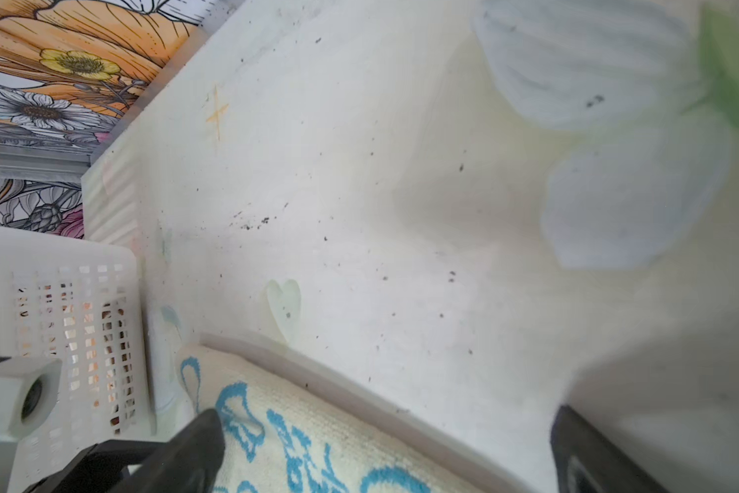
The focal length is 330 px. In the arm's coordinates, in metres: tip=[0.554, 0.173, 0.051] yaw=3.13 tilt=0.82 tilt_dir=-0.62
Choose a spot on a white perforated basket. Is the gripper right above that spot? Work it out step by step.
White perforated basket: pixel (64, 284)
Going straight down, the gripper lands at: (446, 383)
Offset right in the picture ≈ -0.345 m
Offset up in the picture ≈ 0.005 m
Picture right, in the arm's axes = (cos(yaw), sin(yaw)) = (cos(3.13), sin(3.13)) = (-1.000, 0.012)
Picture up, in the arm's axes = (-sin(yaw), cos(yaw)) = (-0.012, -1.000)
Move = offset right × picture right + offset up × picture up = -0.345 × (-1.000, 0.012) + 0.005 × (-0.012, -1.000) = (0.345, -0.009) m
New position = tip + move = (0.554, 0.173) + (0.345, -0.009) = (0.899, 0.164) m
Distance to move = √(0.345² + (-0.009)²) = 0.345 m
Lined up (within 0.02 m)? 0.345 ≥ 0.02, so no
